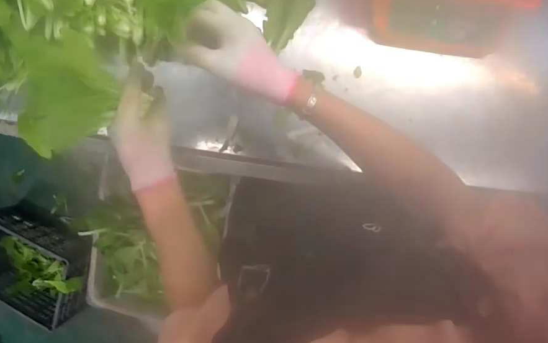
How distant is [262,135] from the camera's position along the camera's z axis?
55.5 centimetres

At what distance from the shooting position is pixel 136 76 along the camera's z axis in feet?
1.347

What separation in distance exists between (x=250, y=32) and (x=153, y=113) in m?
0.152

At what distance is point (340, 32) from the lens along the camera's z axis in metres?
0.552

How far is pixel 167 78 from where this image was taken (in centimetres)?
57.4

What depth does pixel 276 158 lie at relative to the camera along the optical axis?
0.551m

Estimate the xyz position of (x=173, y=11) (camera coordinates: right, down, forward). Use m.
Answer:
(-0.087, -0.146, 0.320)

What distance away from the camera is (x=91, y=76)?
37.8 centimetres

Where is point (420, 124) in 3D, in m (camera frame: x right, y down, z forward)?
(0.225, -0.062, 0.546)

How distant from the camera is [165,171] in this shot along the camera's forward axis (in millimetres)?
430

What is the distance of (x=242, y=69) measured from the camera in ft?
1.245

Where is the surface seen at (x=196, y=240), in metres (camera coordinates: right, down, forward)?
(-0.090, 0.083, 0.449)

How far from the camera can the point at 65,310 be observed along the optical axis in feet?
3.804
